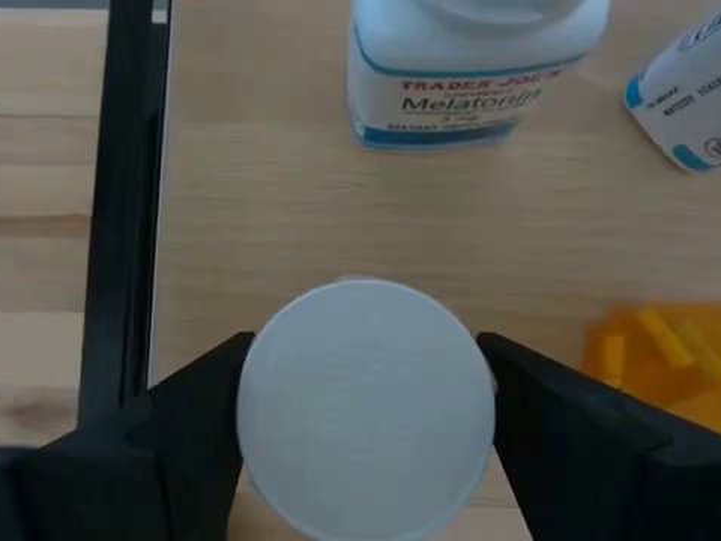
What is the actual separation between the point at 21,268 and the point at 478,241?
0.283 metres

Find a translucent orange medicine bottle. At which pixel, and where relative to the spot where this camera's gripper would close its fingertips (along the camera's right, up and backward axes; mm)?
(365, 406), offset (-2, -5, 20)

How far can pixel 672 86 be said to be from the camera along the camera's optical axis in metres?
0.126

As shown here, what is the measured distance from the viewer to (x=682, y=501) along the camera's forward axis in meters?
0.056

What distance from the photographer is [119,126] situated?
0.390 ft

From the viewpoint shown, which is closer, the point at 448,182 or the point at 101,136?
the point at 101,136

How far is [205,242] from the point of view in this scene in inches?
5.91

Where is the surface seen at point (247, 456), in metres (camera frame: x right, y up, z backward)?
(-0.021, -0.034, -0.087)

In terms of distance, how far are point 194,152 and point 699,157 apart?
0.146 m

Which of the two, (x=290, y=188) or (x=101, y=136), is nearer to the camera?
(x=101, y=136)

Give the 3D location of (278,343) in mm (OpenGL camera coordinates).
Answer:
(-15, -14, -90)

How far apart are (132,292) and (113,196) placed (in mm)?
24

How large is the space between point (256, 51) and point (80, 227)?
0.202 meters

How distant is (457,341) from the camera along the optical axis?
0.296 ft

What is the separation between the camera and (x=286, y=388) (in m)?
0.089

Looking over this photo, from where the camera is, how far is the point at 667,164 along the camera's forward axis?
0.155 meters

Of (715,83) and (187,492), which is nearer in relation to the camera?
(187,492)

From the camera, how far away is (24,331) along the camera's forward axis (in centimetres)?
28.6
